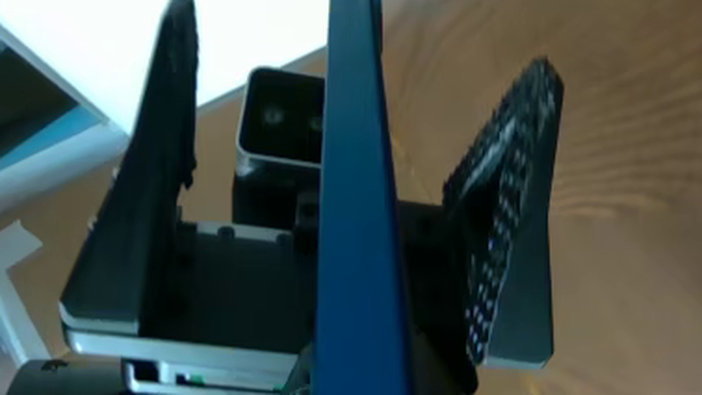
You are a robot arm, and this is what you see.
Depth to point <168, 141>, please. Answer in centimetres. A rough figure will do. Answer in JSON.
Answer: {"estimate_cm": 14}
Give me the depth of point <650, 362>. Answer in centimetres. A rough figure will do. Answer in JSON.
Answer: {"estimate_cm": 53}
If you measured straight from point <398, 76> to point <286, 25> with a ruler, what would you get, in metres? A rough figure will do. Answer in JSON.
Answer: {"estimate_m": 0.15}
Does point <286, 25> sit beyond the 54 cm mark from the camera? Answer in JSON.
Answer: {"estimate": true}
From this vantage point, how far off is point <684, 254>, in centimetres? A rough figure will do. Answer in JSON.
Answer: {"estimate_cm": 41}
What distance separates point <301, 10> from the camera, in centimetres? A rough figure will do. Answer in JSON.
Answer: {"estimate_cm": 72}
